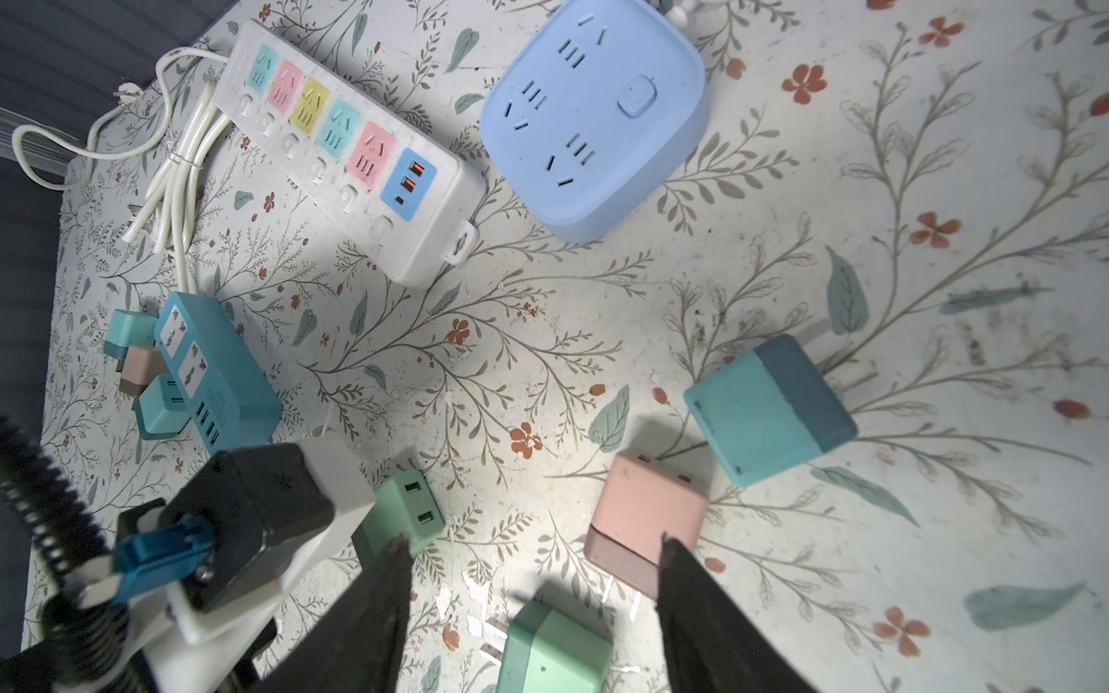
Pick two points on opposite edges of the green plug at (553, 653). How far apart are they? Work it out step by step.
Actual span ≈ 4.7 cm
Edge pixels: (505, 644), (608, 665)
Span in pixels = √((608 - 505)² + (665 - 644)²) = 105 px
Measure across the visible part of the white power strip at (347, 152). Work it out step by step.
Actual span ≈ 7.7 cm
Edge pixels: (314, 202), (379, 104)
Span in pixels = √((379 - 314)² + (202 - 104)²) = 118 px
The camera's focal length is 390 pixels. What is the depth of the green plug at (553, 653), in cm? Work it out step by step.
Depth = focal length · actual span / span in pixels = 390 · 4.7 / 105 = 17.5 cm
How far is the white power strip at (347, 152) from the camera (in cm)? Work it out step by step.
Depth = focal length · actual span / span in pixels = 390 · 7.7 / 118 = 25.4 cm
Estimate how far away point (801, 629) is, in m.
0.15
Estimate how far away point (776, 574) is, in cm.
15.9
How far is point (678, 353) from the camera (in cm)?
18.5
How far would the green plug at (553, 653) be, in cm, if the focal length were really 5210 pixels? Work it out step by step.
Depth = focal length · actual span / span in pixels = 5210 · 4.7 / 105 = 233.2 cm
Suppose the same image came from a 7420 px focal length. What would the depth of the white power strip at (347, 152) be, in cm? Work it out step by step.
Depth = focal length · actual span / span in pixels = 7420 · 7.7 / 118 = 484.2 cm
